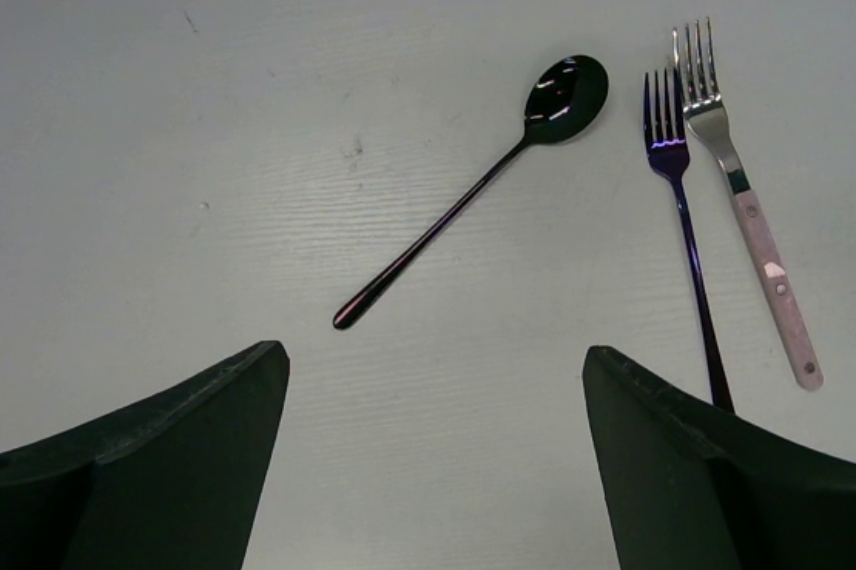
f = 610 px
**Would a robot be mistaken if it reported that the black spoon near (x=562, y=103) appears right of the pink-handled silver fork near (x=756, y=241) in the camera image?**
Yes

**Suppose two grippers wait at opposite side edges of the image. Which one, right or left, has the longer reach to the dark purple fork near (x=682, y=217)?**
Left

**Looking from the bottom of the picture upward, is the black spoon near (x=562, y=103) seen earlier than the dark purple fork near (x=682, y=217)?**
No

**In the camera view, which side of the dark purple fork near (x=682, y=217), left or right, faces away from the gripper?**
Right

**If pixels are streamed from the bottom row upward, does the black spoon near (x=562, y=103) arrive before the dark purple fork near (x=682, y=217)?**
No

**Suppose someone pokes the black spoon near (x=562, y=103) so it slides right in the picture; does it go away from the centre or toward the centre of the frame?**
Away from the centre

